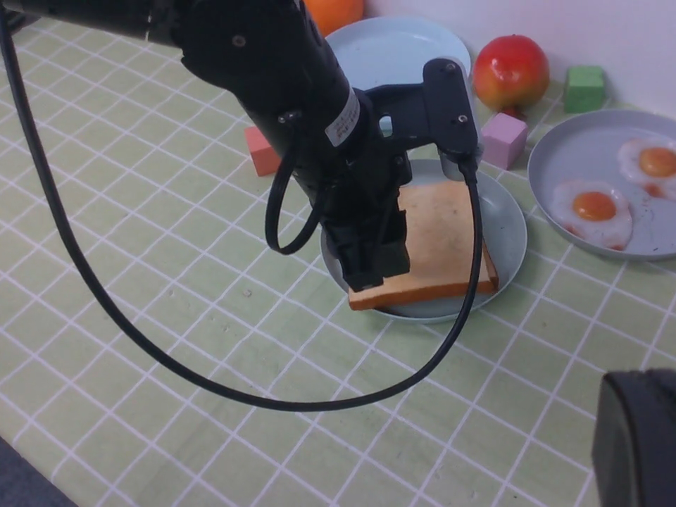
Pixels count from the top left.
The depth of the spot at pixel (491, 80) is 25.0 inches.
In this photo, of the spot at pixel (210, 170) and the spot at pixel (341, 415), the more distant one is the spot at pixel (210, 170).
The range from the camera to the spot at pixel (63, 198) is 26.6 inches.
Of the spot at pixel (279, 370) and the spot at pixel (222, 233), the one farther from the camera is the spot at pixel (222, 233).
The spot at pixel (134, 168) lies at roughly 27.3 inches from the camera.
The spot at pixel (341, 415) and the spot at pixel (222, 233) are 8.9 inches apart.
